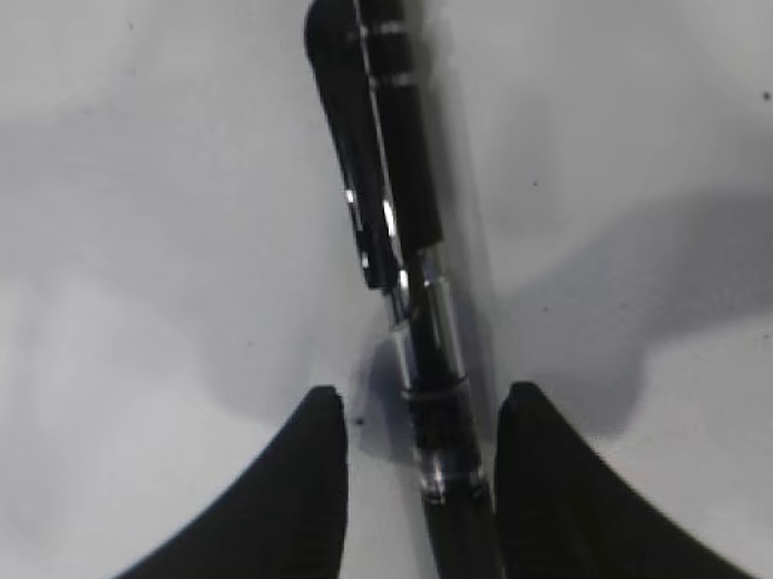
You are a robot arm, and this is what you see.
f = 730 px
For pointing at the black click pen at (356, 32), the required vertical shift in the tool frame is up.
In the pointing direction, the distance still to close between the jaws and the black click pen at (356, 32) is 1.3 cm.
